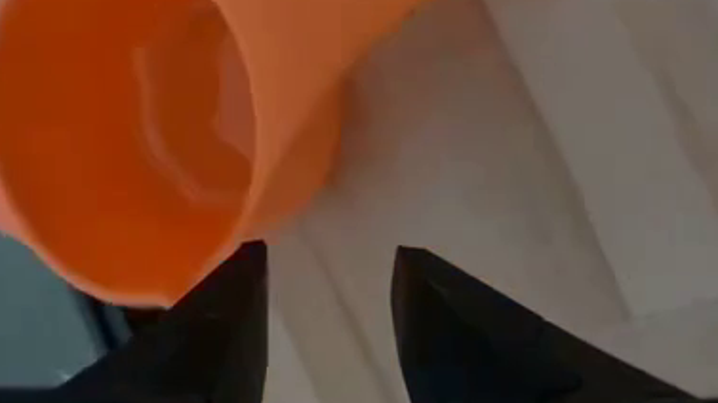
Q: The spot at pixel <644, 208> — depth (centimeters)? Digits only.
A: 14.3
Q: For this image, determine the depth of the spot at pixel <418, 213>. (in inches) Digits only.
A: 6.4
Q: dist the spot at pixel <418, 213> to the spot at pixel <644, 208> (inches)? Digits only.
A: 2.0
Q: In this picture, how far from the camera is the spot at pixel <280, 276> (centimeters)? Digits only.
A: 18.5
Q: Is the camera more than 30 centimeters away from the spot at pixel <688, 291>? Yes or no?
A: No.
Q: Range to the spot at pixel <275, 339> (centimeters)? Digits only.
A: 19.1
